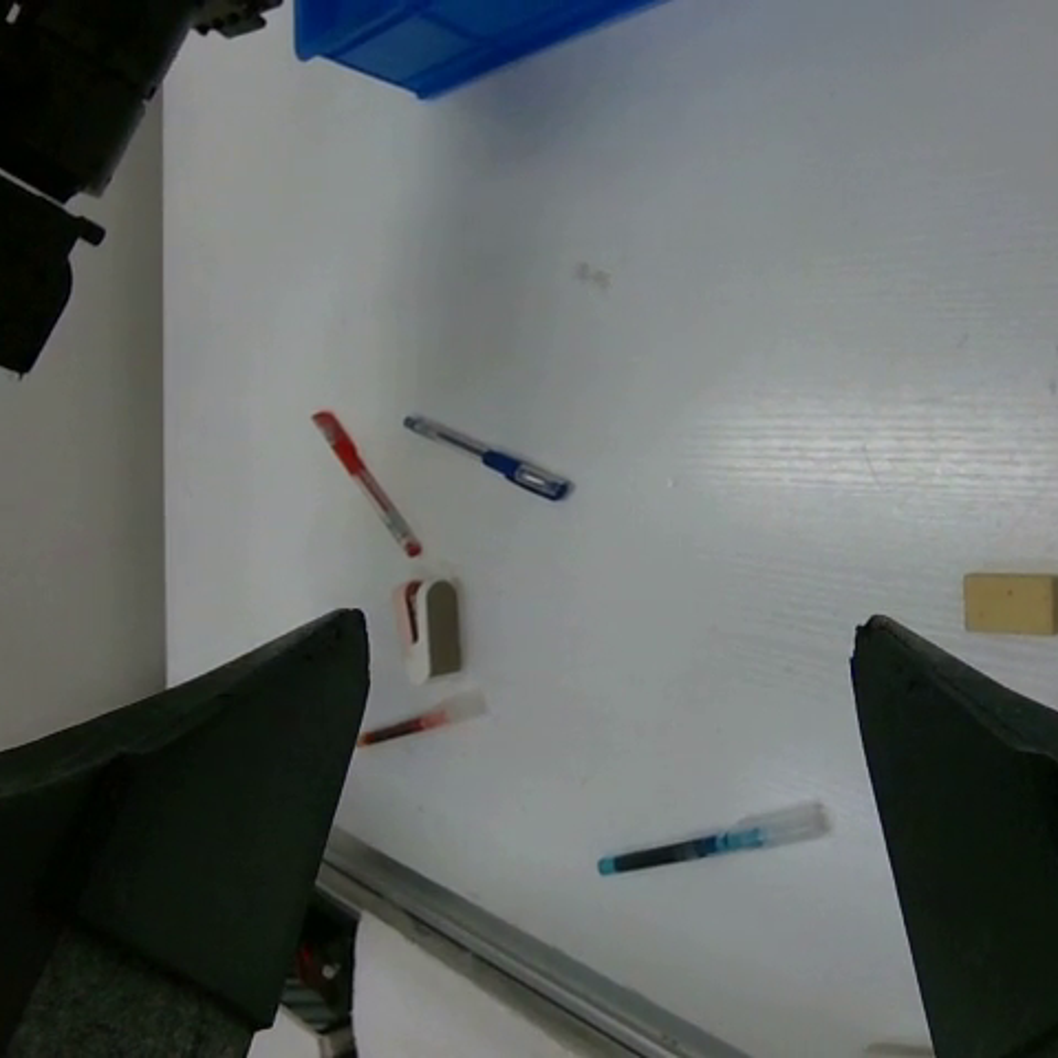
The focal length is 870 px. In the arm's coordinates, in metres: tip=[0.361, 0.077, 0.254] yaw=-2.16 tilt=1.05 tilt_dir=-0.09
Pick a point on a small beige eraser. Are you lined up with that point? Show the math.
Small beige eraser: pixel (1006, 605)
Going straight down, the gripper lands at: (1018, 572)
Error right in the image: about -0.004 m
Error up in the image: about -0.012 m
Image right, in the arm's axes = (cos(yaw), sin(yaw)) = (cos(-2.16), sin(-2.16)) = (-0.556, -0.831)
Image up, in the arm's axes = (-sin(yaw), cos(yaw)) = (0.831, -0.556)
Move = error right * image right + error up * image up = -0.004 * (-0.556, -0.831) + (-0.012) * (0.831, -0.556) = (-0.008, 0.010) m
Goal = tip + move = (0.361, 0.077) + (-0.008, 0.010) = (0.353, 0.087) m
Distance to move = sqrt((-0.008)^2 + 0.010^2) = 0.013 m
Lined up (within 0.02 m)? 0.013 < 0.02, so yes
